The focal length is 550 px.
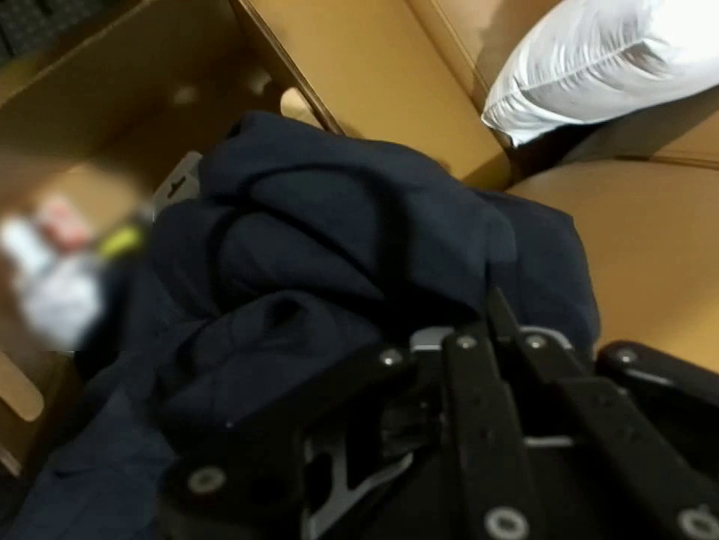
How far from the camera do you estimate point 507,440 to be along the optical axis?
8.6cm

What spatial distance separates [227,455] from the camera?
91 mm

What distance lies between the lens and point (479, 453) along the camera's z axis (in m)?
0.08

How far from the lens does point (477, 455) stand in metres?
0.08

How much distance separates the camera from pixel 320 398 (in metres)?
0.11

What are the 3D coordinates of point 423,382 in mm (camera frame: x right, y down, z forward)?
(14, 25, 123)

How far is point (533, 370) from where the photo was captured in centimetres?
11.4

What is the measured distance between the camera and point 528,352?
120 mm

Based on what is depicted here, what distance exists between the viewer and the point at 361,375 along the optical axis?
4.48 inches

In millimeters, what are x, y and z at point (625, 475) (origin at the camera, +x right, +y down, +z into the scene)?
(38, 29, 78)

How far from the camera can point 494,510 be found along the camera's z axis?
0.07m
